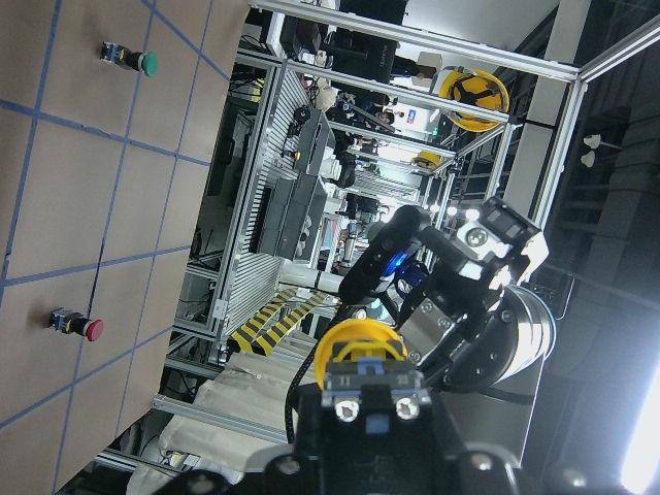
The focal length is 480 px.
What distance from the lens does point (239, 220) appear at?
6.175 feet

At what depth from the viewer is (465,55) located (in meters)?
1.216

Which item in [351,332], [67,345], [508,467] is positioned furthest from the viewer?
[67,345]

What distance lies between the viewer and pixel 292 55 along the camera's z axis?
1.957 meters

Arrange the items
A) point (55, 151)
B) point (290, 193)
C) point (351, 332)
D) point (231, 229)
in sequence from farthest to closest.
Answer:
1. point (290, 193)
2. point (231, 229)
3. point (55, 151)
4. point (351, 332)

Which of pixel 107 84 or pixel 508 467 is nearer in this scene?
pixel 508 467

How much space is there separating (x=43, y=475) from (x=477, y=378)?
958mm

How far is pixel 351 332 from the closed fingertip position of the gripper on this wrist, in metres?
0.042

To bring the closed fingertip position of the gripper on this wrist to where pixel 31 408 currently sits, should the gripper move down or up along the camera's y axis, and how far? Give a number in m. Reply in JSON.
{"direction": "down", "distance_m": 0.214}

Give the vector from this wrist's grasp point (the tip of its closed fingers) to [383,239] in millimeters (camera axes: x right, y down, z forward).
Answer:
(23, -64, 179)

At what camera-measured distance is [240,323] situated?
2335mm

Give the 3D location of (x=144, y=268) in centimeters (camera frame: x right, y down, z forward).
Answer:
(-43.7, 4.5, 111.3)

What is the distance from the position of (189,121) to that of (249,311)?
1.474 meters

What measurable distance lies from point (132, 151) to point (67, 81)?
23.5cm

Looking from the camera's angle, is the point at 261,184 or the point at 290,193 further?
the point at 290,193

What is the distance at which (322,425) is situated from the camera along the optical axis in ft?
0.430

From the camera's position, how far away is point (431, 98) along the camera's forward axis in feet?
5.498

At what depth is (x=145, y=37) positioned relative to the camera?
2.807 feet

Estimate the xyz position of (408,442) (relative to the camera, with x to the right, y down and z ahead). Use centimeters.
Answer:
(2.0, 5.0, 12.3)

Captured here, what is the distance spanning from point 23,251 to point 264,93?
52.89 inches

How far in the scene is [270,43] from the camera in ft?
5.855

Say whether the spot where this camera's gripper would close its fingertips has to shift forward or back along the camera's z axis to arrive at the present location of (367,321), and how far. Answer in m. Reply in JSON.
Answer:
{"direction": "forward", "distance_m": 0.038}

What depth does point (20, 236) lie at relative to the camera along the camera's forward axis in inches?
26.61

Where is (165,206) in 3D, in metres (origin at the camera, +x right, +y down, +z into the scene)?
(-0.396, -0.101, 1.131)

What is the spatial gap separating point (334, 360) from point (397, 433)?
0.040m

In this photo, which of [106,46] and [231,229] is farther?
[231,229]

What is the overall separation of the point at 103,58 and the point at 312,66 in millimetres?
1214
